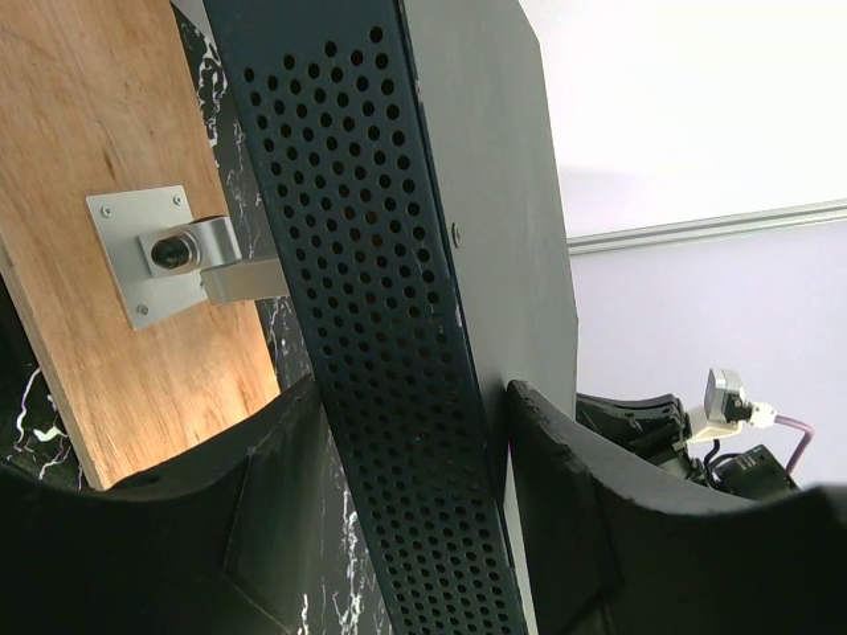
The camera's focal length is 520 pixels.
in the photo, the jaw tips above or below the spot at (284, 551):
above
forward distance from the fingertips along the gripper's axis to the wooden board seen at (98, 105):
28 cm
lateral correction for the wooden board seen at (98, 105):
24 cm to the left
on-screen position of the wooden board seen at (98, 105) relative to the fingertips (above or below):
above
